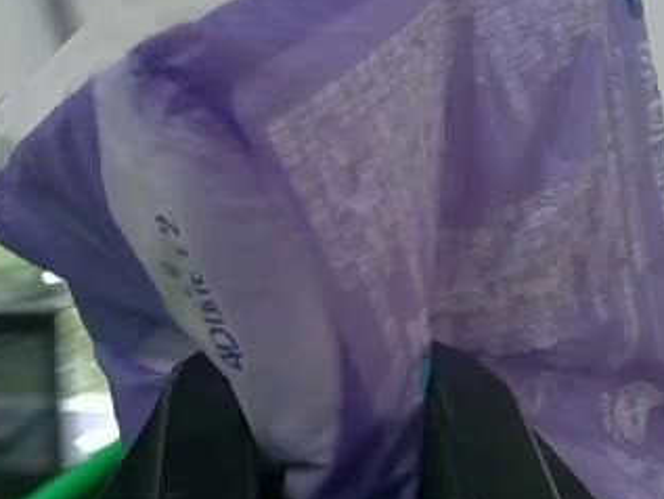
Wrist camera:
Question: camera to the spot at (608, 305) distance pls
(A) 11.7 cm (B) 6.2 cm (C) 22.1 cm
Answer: A

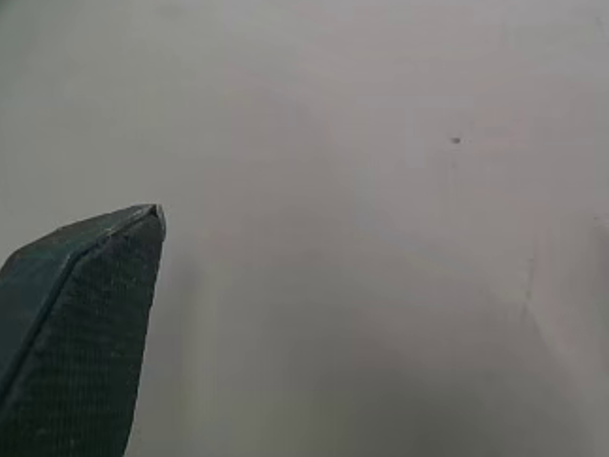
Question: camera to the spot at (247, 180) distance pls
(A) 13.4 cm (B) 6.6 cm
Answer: A

